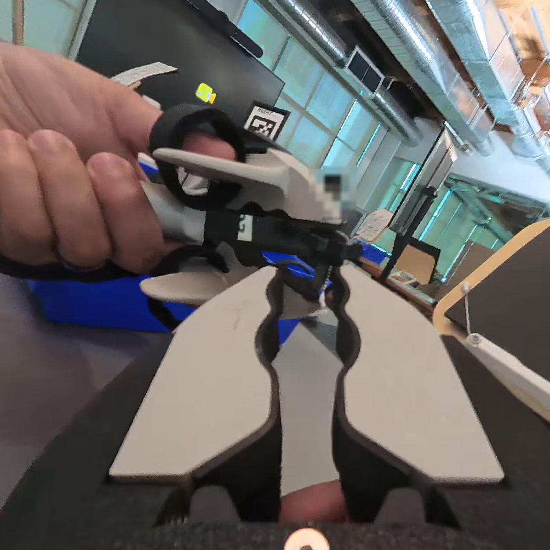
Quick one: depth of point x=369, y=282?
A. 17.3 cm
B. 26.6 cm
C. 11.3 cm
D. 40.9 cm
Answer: C. 11.3 cm
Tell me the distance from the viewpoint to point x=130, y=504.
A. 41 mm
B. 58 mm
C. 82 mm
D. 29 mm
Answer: B. 58 mm
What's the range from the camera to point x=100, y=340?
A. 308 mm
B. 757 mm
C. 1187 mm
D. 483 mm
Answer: A. 308 mm
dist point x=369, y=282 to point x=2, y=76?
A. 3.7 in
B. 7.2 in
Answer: B. 7.2 in
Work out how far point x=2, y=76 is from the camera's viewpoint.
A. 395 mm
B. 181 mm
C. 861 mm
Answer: B. 181 mm
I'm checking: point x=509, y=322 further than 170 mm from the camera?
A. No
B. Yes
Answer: B. Yes
